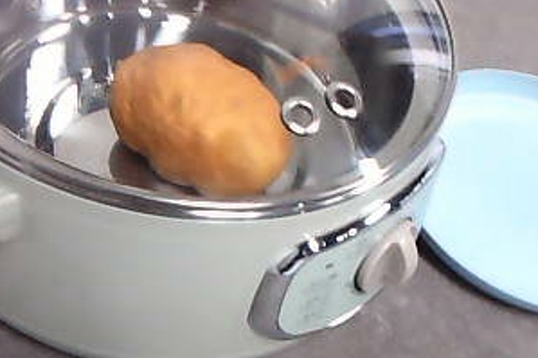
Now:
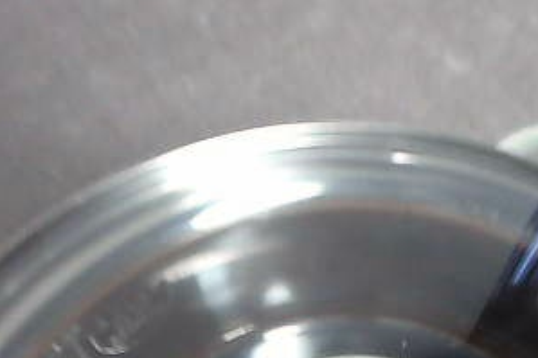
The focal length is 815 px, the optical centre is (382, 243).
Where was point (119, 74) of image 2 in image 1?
out of view
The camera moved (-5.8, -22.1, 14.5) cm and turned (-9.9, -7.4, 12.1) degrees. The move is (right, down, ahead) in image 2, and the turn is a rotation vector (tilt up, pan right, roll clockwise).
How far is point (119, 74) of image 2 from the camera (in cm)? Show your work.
Match in image 1: out of view, so can't triangulate
Depth ~ 42.9 cm
